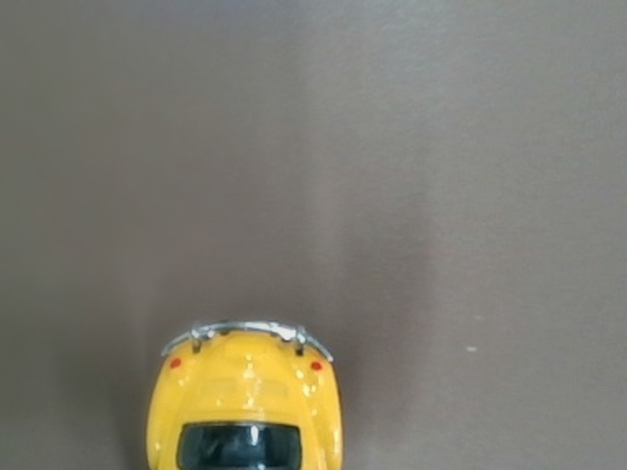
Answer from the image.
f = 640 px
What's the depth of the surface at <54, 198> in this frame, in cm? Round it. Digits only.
16
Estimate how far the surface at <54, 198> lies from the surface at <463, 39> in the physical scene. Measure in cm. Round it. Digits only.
11
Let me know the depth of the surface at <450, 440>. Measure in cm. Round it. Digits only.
17
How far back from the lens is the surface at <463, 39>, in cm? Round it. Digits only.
17
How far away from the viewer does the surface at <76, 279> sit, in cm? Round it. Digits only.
16
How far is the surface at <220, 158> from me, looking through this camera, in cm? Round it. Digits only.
16
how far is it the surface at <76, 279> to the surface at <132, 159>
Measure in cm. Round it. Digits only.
3
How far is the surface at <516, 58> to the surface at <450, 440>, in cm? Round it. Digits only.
10
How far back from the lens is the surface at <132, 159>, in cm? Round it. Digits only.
16
